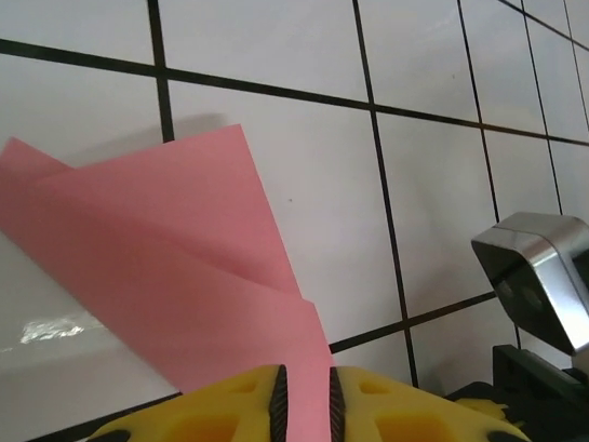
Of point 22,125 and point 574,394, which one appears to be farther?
point 574,394

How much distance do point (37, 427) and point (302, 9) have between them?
6.77 inches

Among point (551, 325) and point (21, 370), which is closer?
point (21, 370)

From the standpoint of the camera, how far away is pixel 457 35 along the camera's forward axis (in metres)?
0.260

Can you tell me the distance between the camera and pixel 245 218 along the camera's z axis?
0.147 metres

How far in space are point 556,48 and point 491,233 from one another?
0.298 m

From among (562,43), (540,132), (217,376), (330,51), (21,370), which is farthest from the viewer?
(562,43)

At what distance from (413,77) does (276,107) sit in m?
0.097

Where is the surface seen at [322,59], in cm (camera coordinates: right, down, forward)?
(1.2, -6.9, 18.3)

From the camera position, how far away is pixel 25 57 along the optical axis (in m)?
0.114

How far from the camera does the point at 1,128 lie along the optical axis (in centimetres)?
10.8

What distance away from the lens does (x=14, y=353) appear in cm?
10.2

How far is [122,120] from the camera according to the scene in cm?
12.7

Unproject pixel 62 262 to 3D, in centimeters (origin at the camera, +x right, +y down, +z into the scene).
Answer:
(-6.0, 1.1, 11.1)

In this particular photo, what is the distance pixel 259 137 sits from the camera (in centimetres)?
15.6

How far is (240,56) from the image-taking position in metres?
0.157

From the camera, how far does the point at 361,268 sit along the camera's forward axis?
0.177 meters

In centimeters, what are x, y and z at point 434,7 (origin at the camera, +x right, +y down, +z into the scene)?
(8.2, -12.5, 24.8)

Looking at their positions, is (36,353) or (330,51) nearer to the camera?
(36,353)

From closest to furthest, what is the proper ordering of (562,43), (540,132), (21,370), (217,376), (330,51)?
(21,370) < (217,376) < (330,51) < (540,132) < (562,43)

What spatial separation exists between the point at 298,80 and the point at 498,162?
6.29 inches

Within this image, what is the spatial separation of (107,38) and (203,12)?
0.123ft

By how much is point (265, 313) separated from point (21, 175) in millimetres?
82
